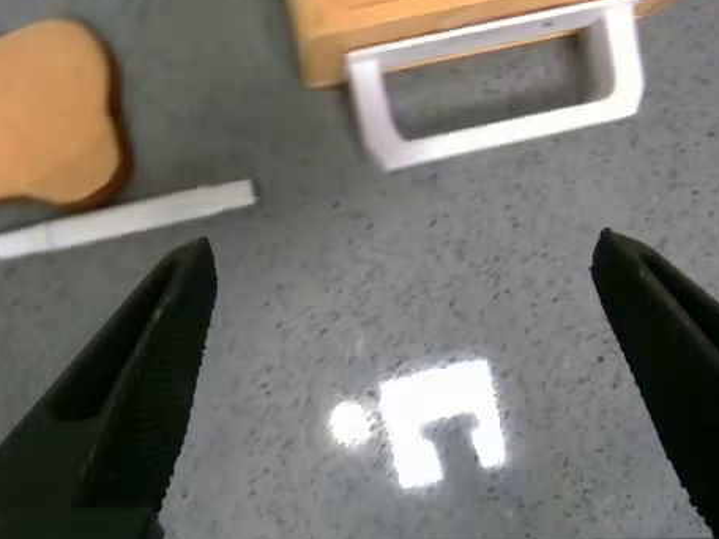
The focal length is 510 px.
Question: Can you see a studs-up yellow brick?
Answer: No.

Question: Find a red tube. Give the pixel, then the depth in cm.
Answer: Not in this picture.

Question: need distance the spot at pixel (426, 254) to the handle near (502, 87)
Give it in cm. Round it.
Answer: 11

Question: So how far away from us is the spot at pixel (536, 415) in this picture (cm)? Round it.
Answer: 31

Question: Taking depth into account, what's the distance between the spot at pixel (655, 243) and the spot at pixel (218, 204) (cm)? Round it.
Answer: 26

